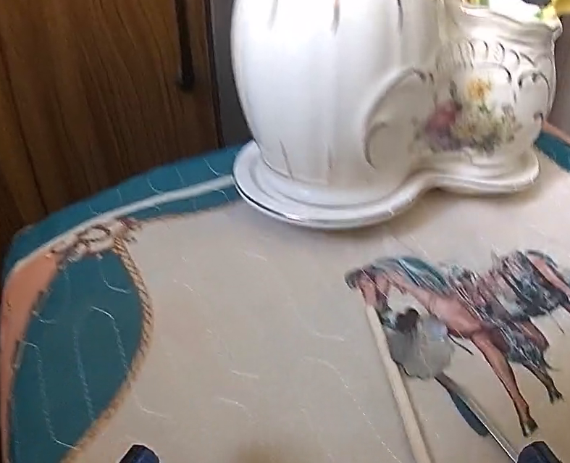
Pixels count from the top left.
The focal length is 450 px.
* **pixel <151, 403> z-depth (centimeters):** 15.4
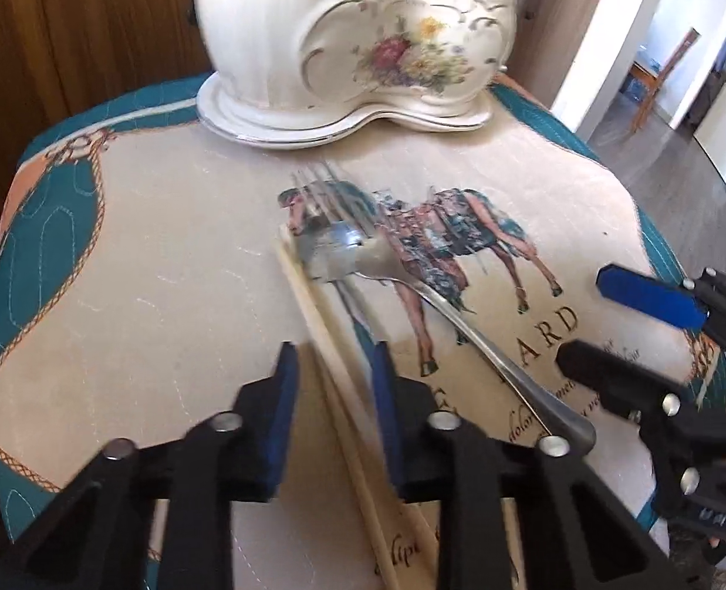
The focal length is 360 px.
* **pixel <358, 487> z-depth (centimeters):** 11.1
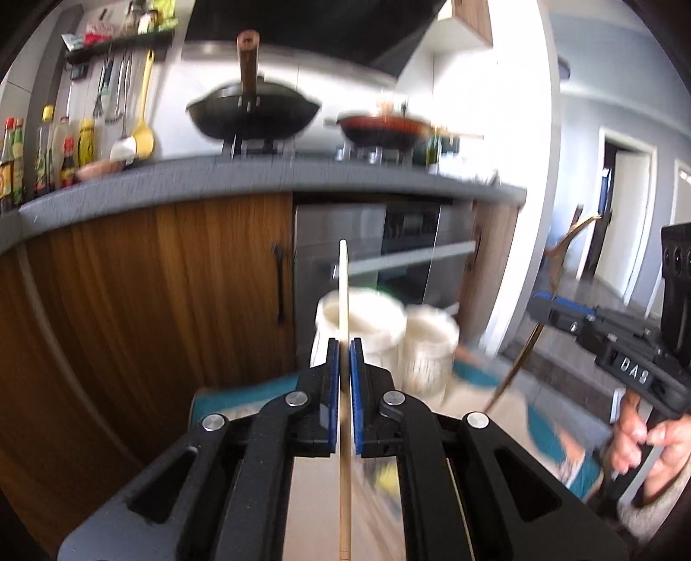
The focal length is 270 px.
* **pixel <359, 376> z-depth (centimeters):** 8.9
